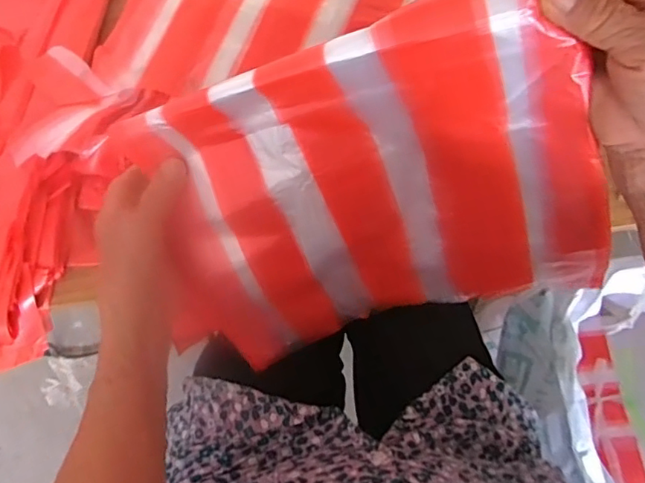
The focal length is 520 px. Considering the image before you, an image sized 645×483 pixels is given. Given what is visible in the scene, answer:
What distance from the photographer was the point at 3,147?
0.458 m

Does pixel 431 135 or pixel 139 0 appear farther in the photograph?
pixel 139 0

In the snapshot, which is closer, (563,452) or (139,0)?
(139,0)

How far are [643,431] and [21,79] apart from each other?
90.9cm

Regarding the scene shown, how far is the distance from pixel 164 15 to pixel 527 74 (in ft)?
1.175

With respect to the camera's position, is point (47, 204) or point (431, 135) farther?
point (47, 204)

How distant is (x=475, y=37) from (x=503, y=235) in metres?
0.162

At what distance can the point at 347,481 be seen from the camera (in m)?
0.390

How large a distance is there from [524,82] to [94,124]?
0.366m

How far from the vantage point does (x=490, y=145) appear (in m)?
0.324

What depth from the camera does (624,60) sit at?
0.771 feet

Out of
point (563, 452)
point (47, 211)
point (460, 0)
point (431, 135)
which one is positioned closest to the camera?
point (460, 0)

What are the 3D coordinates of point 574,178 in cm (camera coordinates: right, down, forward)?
(15.0, -4.0, 31.6)

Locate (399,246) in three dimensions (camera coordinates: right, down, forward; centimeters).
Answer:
(5.9, 0.0, 42.0)

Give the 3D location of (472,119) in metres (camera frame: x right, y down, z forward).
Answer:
(0.090, -0.076, 0.312)

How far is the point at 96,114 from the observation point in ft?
1.509

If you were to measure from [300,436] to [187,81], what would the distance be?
326 millimetres

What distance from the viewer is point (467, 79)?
28.5 centimetres

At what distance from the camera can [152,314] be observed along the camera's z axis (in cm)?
36.3

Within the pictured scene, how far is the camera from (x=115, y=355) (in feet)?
1.148

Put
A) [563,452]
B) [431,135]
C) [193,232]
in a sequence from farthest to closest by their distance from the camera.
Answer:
[563,452], [193,232], [431,135]

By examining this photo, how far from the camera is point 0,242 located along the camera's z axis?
43.7 cm

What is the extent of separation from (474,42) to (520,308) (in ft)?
1.410
